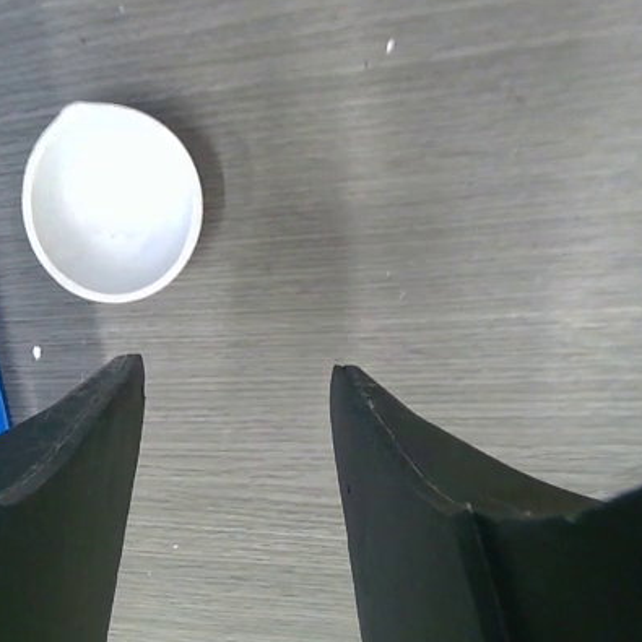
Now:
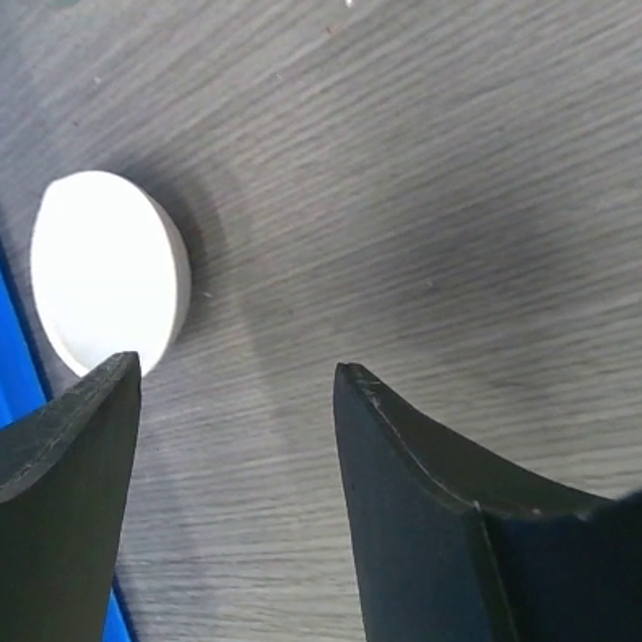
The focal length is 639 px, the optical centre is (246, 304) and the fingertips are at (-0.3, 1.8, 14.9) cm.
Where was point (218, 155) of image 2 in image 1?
[236, 124]
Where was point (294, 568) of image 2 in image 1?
[216, 463]
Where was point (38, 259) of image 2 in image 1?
[37, 175]
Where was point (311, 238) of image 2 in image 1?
[303, 216]
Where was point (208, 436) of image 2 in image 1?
[160, 352]
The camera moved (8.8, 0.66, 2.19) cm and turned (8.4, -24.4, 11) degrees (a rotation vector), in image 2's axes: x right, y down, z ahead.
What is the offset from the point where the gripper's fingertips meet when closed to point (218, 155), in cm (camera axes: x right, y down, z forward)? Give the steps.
Match in image 1: (236, 124)
Lens distortion: small
With the camera's turn undone = (236, 124) rotated by (-8.4, 24.4, -11) degrees = (490, 191)
Shift in x = 490 - 218 = 272 px
Pixels from centre = 490 - 246 = 244 px
Depth = (focal length × move right - pixels from centre × move ahead) / shift = (639 × 8.8 - 244 × 2.19) / 272 = (5623.2 - 534.36) / 272 = 5088.84 / 272 = 18.7 cm
Right of the camera = (x - centre x) × depth / focal length = (218 - 246) × 18.7 / 639 = -0.8 cm
Down from the camera = (y - centre y) × depth / focal length = (155 - 304) × 18.7 / 639 = -4.4 cm
Offset = (right, down, depth) - fingertips = (-0.8, -4.4, 18.7) - (-0.3, 1.8, 14.9) = (-0.5, -6.2, 3.8) cm
Between the fingers? no
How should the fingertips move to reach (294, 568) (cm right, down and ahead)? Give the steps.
Match in image 1: (216, 463)
Lens distortion: small
With the camera's turn undone = (216, 463) rotated by (-8.4, 24.4, -11) degrees = (552, 562)
Shift in x = 552 - 294 = 258 px
Pixels from centre = 552 - 246 = 306 px
Depth = (focal length × move right - pixels from centre × move ahead) / shift = (639 × 8.8 - 306 × 2.19) / 258 = (5623.2 - 670.14) / 258 = 4953.06 / 258 = 19.2 cm
Right of the camera = (x - centre x) × depth / focal length = (294 - 246) × 19.2 / 639 = 1.4 cm
Down from the camera = (y - centre y) × depth / focal length = (568 - 304) × 19.2 / 639 = 7.9 cm
Offset = (right, down, depth) - fingertips = (1.4, 7.9, 19.2) - (-0.3, 1.8, 14.9) = (1.7, 6.1, 4.3) cm
Between the fingers? no
